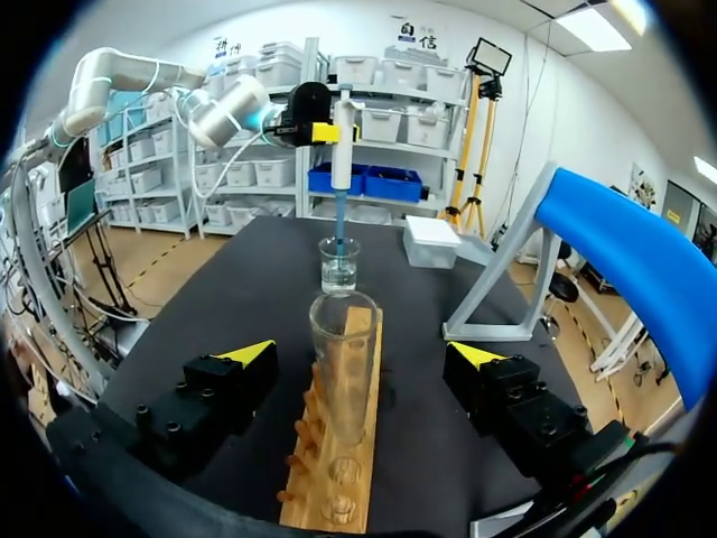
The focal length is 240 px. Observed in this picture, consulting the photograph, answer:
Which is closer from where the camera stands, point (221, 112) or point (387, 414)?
point (387, 414)

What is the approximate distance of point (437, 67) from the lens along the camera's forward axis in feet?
3.892

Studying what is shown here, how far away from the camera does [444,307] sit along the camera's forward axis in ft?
1.254

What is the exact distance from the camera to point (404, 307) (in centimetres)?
37.7

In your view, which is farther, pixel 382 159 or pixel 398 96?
pixel 382 159

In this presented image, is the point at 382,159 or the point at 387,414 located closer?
the point at 387,414

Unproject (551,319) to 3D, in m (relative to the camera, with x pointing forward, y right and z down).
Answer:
(1.417, 1.518, 0.467)

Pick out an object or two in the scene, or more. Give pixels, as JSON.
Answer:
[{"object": "test tube", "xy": [342, 358]}]

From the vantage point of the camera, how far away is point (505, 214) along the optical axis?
2.190 metres

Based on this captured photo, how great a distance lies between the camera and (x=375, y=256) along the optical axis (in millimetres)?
516

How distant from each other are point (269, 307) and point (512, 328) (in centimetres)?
39.5

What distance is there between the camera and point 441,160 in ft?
6.585

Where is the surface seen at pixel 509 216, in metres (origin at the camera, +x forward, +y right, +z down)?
(2.186, 1.580, -0.490)

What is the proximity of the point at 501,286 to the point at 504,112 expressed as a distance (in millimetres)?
2229

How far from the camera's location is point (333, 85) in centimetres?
130.8

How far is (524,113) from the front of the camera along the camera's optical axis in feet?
5.310

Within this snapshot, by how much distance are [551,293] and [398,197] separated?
130.1 centimetres

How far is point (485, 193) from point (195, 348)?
252.5cm
